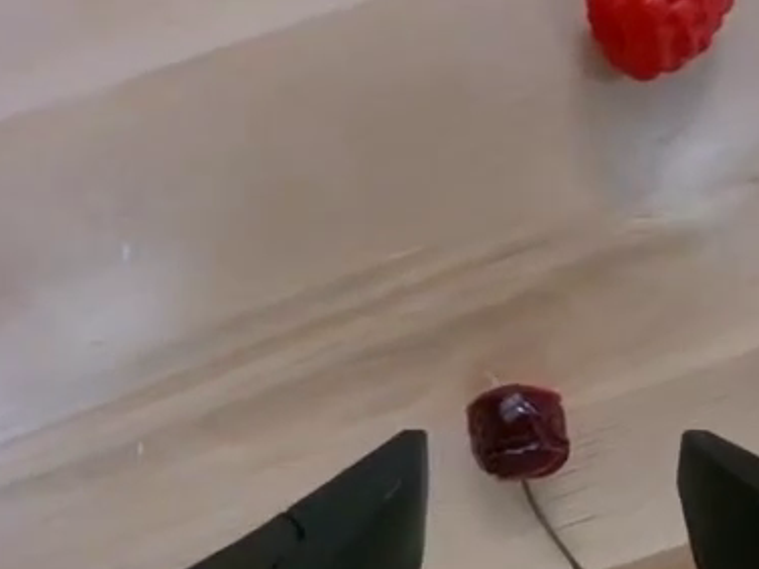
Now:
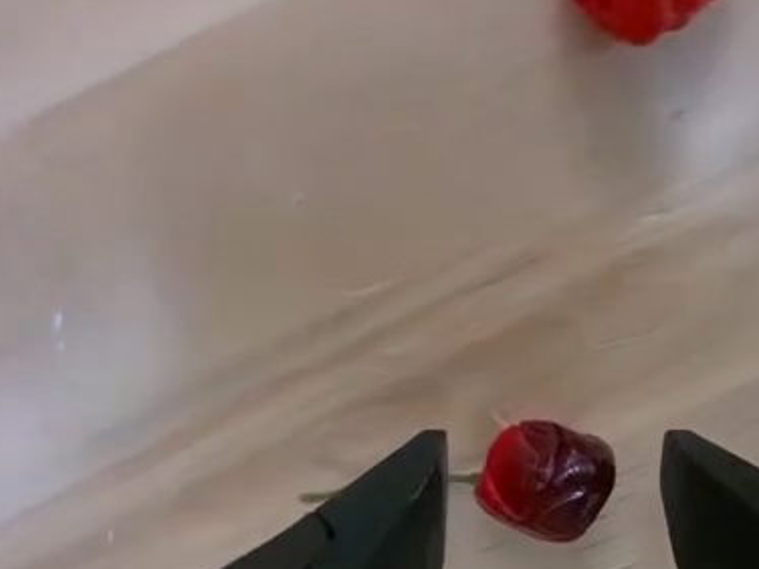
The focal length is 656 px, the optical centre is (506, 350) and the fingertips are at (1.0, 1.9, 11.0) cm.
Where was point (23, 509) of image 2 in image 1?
[65, 416]
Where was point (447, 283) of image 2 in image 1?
[461, 257]
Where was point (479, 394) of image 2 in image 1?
[477, 354]
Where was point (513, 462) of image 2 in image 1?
[496, 419]
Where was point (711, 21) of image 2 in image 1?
[699, 67]
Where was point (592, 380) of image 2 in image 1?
[575, 351]
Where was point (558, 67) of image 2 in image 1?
[573, 92]
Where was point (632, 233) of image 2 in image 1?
[620, 232]
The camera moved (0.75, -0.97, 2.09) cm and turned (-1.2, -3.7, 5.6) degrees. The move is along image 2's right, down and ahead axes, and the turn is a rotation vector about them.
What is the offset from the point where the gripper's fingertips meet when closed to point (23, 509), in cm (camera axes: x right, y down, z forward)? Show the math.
Same point in image 1: (65, 416)
Lens distortion: small
Without the rotation = (65, 416) rotated by (1.2, 3.7, -5.6) degrees = (132, 439)
Shift in x = 132 - 23 = 109 px
Pixels from centre = 132 - 506 = -374 px
Depth = (focal length * move right - pixels from centre * move ahead) / shift = (656 * 0.75 - (-374) * 2.09) / 109 = (492 - (-781.66)) / 109 = 1273.66 / 109 = 11.7 cm
Right of the camera = (x - centre x) * depth / focal length = (23 - 506) * 11.7 / 656 = -8.6 cm
Down from the camera = (y - centre y) * depth / focal length = (509 - 350) * 11.7 / 656 = 2.8 cm
From the fingertips = (right, down, depth) - fingertips = (-8.6, 2.8, 11.7) - (1.0, 1.9, 11.0) = (-9.6, 0.9, 0.7) cm
Would the fingertips close on that exact spot? no
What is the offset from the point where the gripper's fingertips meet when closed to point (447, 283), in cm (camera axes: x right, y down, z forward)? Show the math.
Same point in image 1: (461, 257)
Lens distortion: small
Without the rotation = (461, 257) rotated by (1.2, 3.7, -5.6) degrees = (494, 246)
Shift in x = 494 - 447 = 47 px
Pixels from centre = 494 - 506 = -12 px
Depth = (focal length * move right - pixels from centre * move ahead) / shift = (656 * 0.75 - (-12) * 2.09) / 47 = (492 - (-25.08)) / 47 = 517.08 / 47 = 11.0 cm
Right of the camera = (x - centre x) * depth / focal length = (447 - 506) * 11.0 / 656 = -1.0 cm
Down from the camera = (y - centre y) * depth / focal length = (283 - 350) * 11.0 / 656 = -1.1 cm
From the fingertips = (right, down, depth) - fingertips = (-1.0, -1.1, 11.0) - (1.0, 1.9, 11.0) = (-2.0, -3.0, 0.0) cm
Would the fingertips close on that exact spot? no
